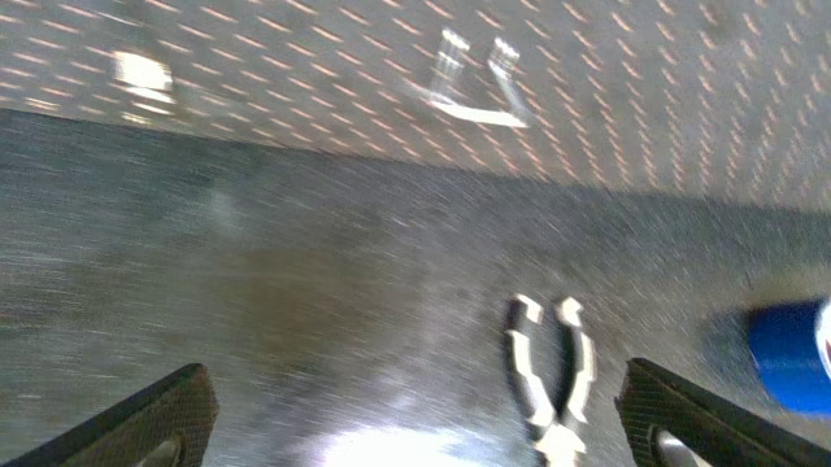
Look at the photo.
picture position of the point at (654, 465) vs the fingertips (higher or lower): lower
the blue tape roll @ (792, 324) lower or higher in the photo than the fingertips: higher
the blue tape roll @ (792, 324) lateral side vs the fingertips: right
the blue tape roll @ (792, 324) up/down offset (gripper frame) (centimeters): 12.7 down
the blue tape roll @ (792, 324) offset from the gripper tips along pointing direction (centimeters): 19.9
